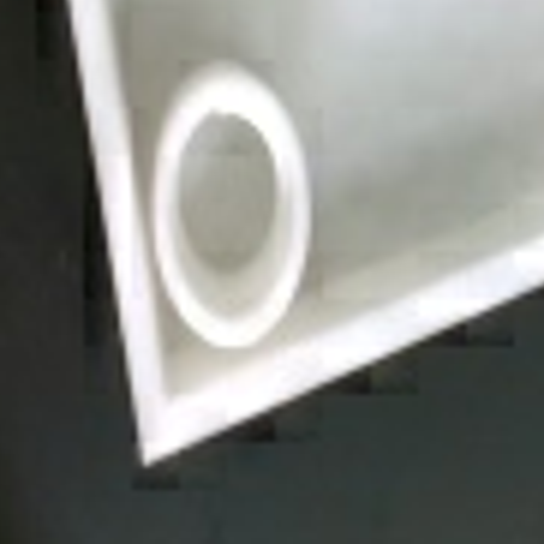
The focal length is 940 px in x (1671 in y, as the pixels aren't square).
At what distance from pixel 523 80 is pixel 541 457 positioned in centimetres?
5.7

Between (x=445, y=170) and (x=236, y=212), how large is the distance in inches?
2.05

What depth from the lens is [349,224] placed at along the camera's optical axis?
0.756 ft

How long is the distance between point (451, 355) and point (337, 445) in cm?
3.2

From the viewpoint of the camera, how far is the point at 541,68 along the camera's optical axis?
0.764ft

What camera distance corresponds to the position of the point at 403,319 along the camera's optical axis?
0.676 ft

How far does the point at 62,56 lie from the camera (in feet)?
0.729

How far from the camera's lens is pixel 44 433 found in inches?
9.01

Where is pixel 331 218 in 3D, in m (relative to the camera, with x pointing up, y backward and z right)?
(0.007, -0.230, 0.015)

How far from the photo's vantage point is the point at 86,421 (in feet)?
0.754

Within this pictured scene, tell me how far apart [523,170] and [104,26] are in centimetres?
10.5

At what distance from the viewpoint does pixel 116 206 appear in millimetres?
196

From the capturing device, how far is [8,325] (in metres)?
0.226

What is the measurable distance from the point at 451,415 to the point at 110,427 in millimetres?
86

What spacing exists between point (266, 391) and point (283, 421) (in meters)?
0.033

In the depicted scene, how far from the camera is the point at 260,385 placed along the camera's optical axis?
0.668 feet

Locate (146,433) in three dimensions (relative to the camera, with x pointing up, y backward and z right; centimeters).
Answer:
(-1.9, -20.1, -2.6)

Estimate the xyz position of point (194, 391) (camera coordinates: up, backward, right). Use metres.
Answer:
(-0.014, -0.202, -0.016)
